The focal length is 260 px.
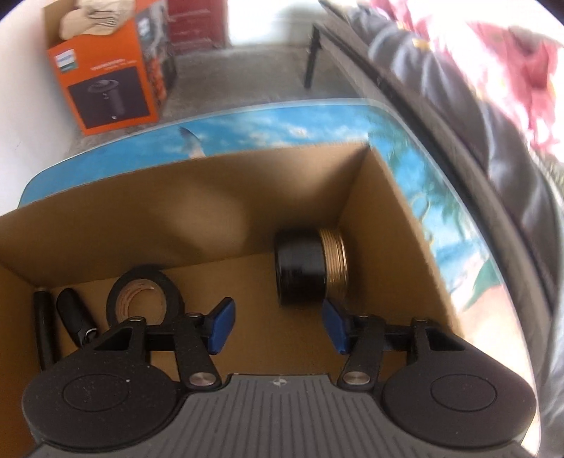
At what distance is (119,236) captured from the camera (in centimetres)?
15.2

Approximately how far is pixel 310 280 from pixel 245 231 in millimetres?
59

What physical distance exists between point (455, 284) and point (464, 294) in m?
0.014

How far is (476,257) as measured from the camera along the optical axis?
0.231 metres

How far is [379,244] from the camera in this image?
0.460 ft

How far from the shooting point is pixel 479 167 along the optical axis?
30.0cm

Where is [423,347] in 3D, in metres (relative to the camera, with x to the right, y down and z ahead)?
(0.043, 0.032, 0.067)

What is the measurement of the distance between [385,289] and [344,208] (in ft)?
0.218

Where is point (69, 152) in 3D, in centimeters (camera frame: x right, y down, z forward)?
(-97.6, -40.9, 88.0)

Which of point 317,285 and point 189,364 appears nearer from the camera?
point 189,364

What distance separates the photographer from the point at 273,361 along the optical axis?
0.176m

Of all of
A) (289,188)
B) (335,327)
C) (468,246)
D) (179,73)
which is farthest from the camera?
(179,73)

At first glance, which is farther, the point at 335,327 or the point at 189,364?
the point at 335,327

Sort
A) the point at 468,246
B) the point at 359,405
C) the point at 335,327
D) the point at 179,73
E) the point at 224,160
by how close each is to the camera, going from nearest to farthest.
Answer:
the point at 359,405, the point at 335,327, the point at 224,160, the point at 468,246, the point at 179,73

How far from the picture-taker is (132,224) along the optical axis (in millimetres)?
146

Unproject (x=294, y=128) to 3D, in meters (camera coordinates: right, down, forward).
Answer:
(0.017, -0.136, 0.299)

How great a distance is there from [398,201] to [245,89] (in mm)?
1236

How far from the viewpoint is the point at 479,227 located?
1.173 feet

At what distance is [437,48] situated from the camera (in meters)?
0.399

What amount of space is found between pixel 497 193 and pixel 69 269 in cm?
49.9

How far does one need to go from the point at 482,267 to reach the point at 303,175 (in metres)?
0.229

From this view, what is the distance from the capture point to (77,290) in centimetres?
18.2

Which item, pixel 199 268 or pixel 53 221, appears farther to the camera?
pixel 199 268
